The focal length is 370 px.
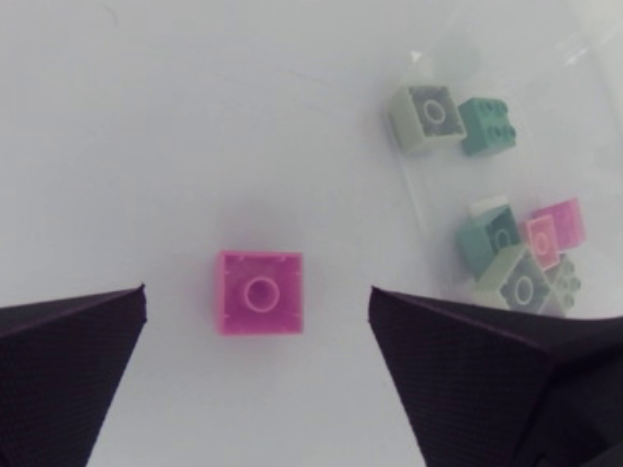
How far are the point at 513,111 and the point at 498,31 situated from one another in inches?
3.36

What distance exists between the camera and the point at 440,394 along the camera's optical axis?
7.2 cm

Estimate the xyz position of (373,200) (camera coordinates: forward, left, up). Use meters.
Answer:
(0.181, -0.031, 0.016)

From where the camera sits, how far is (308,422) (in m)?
0.154

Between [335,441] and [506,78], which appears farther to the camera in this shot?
[506,78]

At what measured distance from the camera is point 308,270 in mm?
164

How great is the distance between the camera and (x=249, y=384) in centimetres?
14.7

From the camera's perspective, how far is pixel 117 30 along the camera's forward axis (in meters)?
0.145

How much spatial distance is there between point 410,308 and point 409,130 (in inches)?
4.60

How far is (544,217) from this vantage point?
21.3cm

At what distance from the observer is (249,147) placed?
16.2cm

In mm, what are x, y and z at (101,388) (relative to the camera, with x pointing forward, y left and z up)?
(72, 48, -38)

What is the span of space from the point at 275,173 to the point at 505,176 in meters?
0.159

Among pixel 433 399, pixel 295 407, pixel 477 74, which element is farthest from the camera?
pixel 477 74

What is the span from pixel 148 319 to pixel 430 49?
23.0cm

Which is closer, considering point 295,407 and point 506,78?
point 295,407

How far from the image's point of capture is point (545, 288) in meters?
0.158

